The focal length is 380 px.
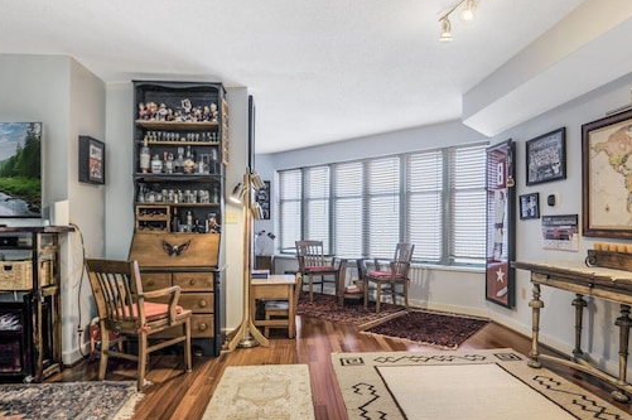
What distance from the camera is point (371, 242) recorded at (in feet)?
20.8

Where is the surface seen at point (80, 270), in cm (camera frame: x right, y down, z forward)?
(-205, 53, 338)

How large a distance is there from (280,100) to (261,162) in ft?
10.7

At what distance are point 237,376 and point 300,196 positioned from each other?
4617mm

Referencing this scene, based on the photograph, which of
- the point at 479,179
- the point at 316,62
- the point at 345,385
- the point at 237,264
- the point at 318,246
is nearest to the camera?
the point at 345,385

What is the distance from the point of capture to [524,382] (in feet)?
9.12

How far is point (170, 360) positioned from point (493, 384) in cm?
265

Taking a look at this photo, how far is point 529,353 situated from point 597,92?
91.4 inches

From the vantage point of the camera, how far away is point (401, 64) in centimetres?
339

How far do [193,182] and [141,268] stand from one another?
1.01 metres

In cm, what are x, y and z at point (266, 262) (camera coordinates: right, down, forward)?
(-90, 98, 707)

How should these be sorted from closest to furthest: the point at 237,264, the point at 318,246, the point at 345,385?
the point at 345,385 < the point at 237,264 < the point at 318,246

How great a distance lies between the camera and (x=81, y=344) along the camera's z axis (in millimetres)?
3359

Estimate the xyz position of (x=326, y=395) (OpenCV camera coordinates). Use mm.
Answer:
(71, 1274, 2626)

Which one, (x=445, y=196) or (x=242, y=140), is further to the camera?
(x=445, y=196)

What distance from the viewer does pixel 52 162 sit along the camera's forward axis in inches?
129

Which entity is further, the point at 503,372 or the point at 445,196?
the point at 445,196

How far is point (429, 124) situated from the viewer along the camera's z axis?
550 centimetres

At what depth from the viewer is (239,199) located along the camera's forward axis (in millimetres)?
3910

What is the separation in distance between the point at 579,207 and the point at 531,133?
3.49 feet

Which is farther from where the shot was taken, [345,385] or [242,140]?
[242,140]

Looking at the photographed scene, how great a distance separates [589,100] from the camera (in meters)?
3.18

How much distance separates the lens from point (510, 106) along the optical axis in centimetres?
363
